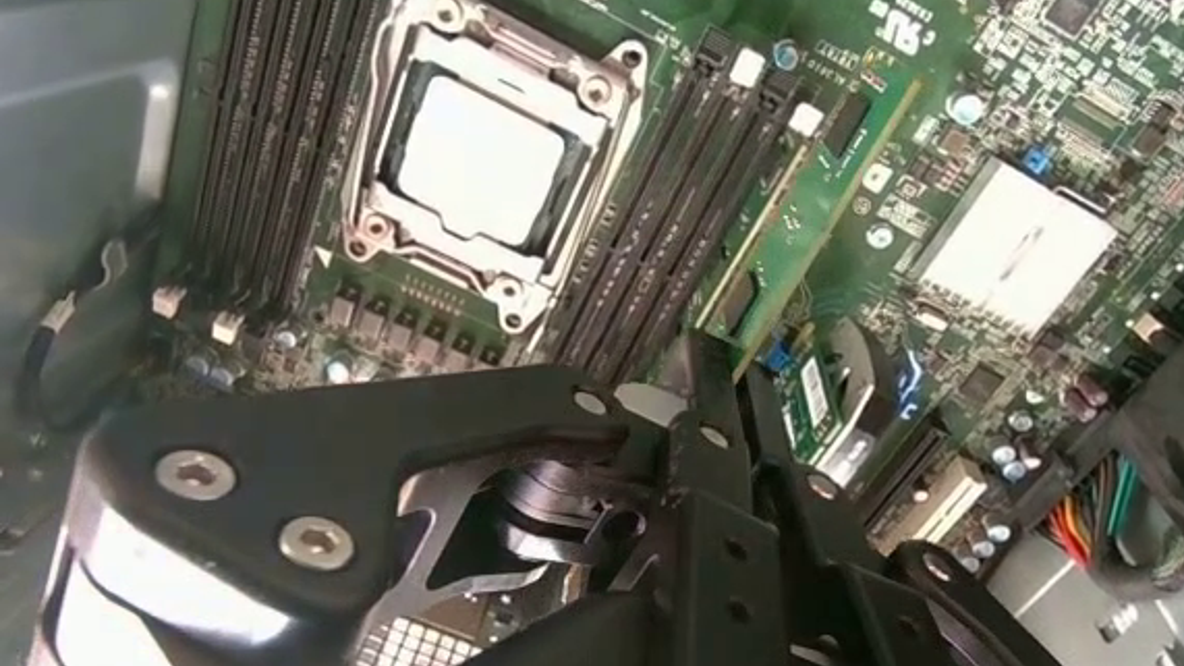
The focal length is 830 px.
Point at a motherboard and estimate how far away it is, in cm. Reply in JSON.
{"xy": [950, 179], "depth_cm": 25.0}
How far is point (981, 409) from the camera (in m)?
0.29
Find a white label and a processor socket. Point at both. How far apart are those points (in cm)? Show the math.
White label: pixel (813, 382), depth ≈ 24.3 cm
Processor socket: pixel (494, 137), depth ≈ 24.4 cm
Difference across the image ≈ 12.0 cm
Depth difference = 24.4 - 24.3 = 0.1 cm
Distance = sqrt(difference across the image^2 + depth difference^2) = sqrt(12.0^2 + 0.1^2) = 12.0 cm
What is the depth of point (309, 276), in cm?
28.0
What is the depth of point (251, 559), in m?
0.07
